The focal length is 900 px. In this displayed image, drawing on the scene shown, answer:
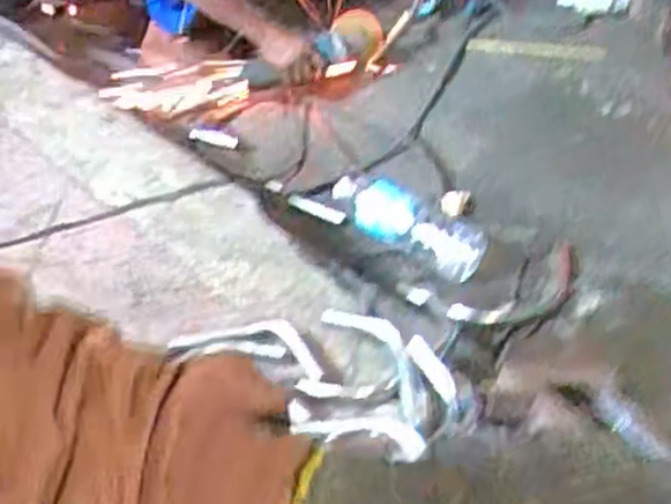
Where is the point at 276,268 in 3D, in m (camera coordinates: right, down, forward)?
(-0.075, 0.021, 1.149)

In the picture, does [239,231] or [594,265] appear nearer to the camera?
[239,231]

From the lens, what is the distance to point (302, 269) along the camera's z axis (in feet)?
3.757

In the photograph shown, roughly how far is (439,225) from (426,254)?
0.055 meters

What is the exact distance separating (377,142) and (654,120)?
0.484 m

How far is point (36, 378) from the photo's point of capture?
308mm

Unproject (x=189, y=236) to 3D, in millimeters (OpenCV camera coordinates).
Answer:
(-188, -20, 1174)

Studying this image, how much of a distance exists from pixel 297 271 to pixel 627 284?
0.484 m

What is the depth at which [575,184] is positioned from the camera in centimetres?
154.3

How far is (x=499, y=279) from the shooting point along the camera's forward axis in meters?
1.288

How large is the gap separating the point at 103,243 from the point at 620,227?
815 mm

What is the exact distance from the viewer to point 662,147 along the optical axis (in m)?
1.530

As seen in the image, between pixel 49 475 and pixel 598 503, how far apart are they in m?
0.180

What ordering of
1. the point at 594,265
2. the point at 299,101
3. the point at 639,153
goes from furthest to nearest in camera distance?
the point at 299,101
the point at 639,153
the point at 594,265

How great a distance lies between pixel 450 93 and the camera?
1.635 metres

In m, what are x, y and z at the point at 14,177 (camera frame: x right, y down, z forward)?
(-0.476, -0.110, 1.348)

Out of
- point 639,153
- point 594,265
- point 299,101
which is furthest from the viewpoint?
point 299,101

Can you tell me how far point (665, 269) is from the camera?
137.0 cm

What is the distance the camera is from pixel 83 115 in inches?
59.40

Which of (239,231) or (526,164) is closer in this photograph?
(239,231)

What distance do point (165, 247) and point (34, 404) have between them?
34.16 inches

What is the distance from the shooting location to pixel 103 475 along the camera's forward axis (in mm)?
302

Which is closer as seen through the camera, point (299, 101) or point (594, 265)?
point (594, 265)
